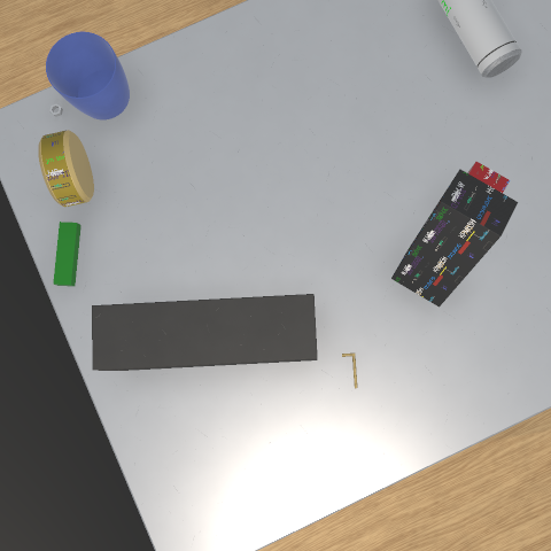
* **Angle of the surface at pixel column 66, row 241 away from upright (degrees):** 90
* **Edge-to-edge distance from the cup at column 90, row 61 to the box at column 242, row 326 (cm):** 23.7
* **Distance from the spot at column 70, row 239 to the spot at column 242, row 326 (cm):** 26.3
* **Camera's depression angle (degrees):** 81
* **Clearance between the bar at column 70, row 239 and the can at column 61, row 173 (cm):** 2.0
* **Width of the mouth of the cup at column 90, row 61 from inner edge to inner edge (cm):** 7.7
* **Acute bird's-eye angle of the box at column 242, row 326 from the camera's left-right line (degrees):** 3
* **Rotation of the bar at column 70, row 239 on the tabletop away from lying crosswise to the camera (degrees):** 87
